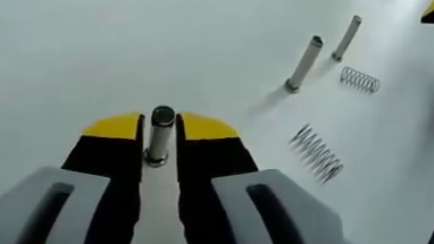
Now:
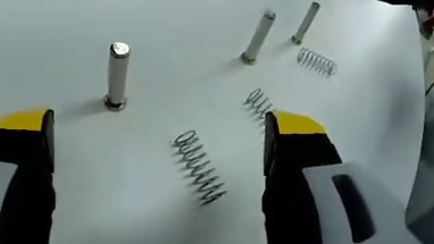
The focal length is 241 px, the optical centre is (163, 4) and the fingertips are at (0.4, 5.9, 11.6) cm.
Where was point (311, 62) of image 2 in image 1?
[354, 82]
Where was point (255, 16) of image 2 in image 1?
[291, 32]
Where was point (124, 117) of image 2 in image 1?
[167, 172]
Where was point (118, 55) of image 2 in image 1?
[159, 121]
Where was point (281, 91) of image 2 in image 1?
[326, 121]
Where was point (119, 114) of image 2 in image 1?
[161, 168]
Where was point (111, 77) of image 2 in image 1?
[153, 139]
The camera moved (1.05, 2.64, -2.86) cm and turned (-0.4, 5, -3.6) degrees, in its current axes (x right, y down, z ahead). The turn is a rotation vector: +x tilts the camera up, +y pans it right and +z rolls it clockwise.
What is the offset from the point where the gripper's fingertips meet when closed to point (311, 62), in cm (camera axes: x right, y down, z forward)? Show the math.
Match in image 1: (354, 82)
Lens distortion: too large to triangulate
Depth by eye ≈ 24.3 cm
Right of the camera ≈ 17.7 cm
Down from the camera ≈ 7.0 cm
Offset = (right, down, depth) - fingertips = (17.7, 7.0, 24.3) - (0.4, 5.9, 11.6) = (17.3, 1.1, 12.7) cm
Between the fingers? no
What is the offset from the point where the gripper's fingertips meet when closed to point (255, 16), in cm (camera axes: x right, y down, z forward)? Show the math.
Match in image 1: (291, 32)
Lens distortion: too large to triangulate
Depth by eye ≈ 31.4 cm
Right of the camera ≈ 12.5 cm
Down from the camera ≈ 1.7 cm
Offset = (right, down, depth) - fingertips = (12.5, 1.7, 31.4) - (0.4, 5.9, 11.6) = (12.1, -4.2, 19.8) cm
Between the fingers? no
